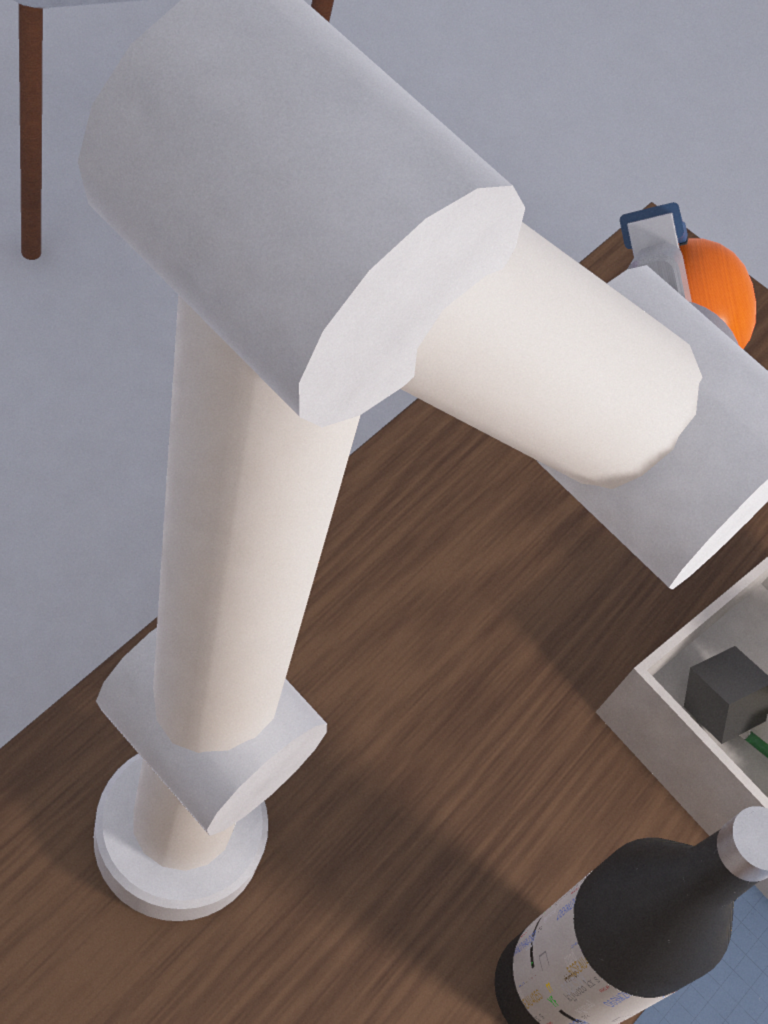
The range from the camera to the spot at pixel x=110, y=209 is 354 mm.
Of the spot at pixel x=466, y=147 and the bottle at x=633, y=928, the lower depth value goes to the spot at pixel x=466, y=147.
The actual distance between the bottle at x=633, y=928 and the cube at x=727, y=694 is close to 297 mm.
